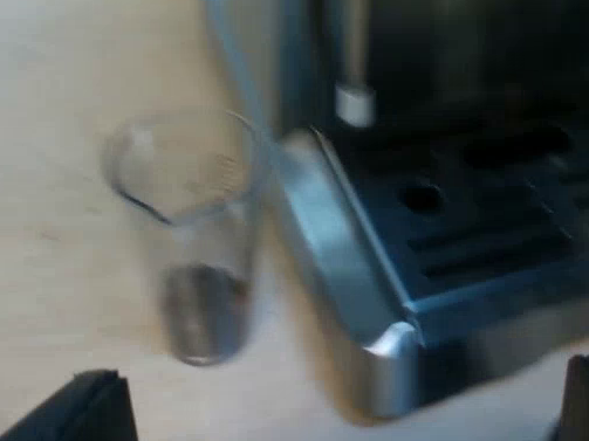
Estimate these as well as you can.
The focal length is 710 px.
Give me the depth of the espresso machine at (411, 311). Roughly is fine. Reply in plain English.
Close to 26 centimeters.
Give me the depth of the spot at (309, 305). Roughly is fine. Reply in plain English.
Close to 33 centimeters.
Give me the depth of the spot at (436, 60). Roughly is fine. Reply in plain English.
Close to 33 centimeters.
Give me the depth of the spot at (278, 68). Roughly is fine. Reply in plain English.
Close to 31 centimeters.
Give me the depth of the spot at (282, 26). Roughly is fine. Reply in plain English.
Close to 30 centimeters.
Give me the depth of the spot at (185, 220). Roughly is fine. Reply in plain English.
Close to 23 centimeters.
Please tell me the depth of the spot at (162, 103) as seen from the camera. Roughly is fine. Reply in plain English.
Roughly 43 centimeters from the viewpoint.
Camera distance of the spot at (281, 136)? Roughly is fine. Reply in plain English.
I'd say 33 centimeters.
